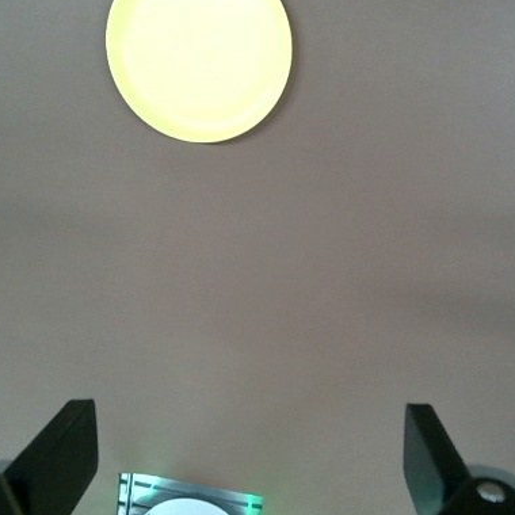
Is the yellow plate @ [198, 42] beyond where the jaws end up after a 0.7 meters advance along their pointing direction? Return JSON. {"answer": false}
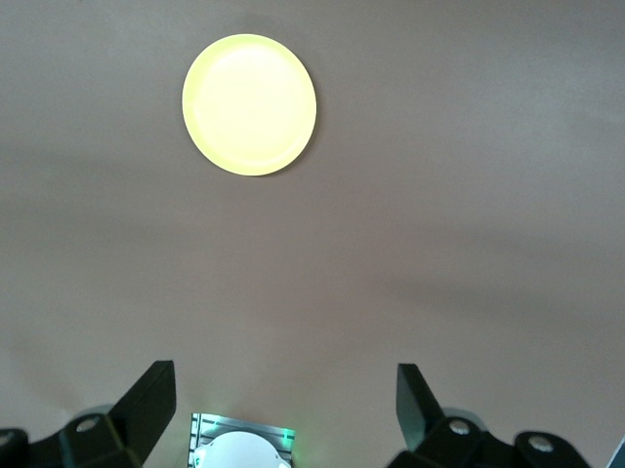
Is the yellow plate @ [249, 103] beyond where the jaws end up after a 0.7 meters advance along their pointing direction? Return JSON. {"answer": false}
